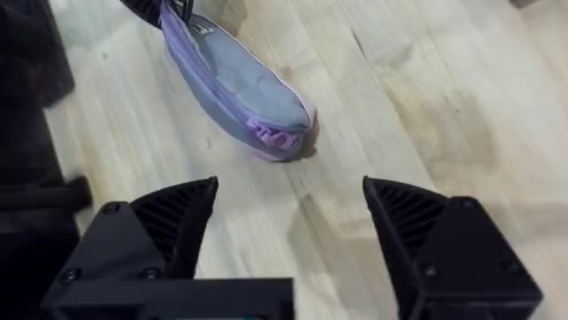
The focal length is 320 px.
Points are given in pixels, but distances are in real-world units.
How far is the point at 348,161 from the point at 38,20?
0.504 metres

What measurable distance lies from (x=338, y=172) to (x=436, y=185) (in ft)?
0.322

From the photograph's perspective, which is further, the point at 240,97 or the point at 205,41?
the point at 205,41

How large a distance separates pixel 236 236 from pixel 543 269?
30.8cm

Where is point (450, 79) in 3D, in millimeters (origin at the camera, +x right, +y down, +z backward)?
(162, -75, -324)

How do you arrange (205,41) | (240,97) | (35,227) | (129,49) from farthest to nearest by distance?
(129,49)
(35,227)
(205,41)
(240,97)

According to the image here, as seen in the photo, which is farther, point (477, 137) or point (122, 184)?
point (122, 184)

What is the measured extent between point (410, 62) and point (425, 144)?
0.282 feet

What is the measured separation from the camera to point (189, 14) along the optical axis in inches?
13.20

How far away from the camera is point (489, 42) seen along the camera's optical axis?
31.4 centimetres

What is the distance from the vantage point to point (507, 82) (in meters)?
0.308

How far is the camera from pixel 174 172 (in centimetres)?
42.0

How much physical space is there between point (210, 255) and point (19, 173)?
0.266 meters

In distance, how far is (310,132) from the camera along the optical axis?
36.6 centimetres

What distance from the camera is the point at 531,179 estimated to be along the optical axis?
30.0cm

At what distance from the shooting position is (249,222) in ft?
1.261

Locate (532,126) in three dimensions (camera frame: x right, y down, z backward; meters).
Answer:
(0.226, -0.026, -0.301)

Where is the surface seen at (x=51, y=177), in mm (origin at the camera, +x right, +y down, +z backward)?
(-332, 31, -455)

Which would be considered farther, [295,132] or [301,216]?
[301,216]

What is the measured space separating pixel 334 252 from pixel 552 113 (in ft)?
0.808

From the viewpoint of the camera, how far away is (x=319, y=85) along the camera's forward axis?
365mm

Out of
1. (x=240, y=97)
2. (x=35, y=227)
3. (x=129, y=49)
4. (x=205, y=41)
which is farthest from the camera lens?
(x=129, y=49)

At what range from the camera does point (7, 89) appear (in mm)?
478
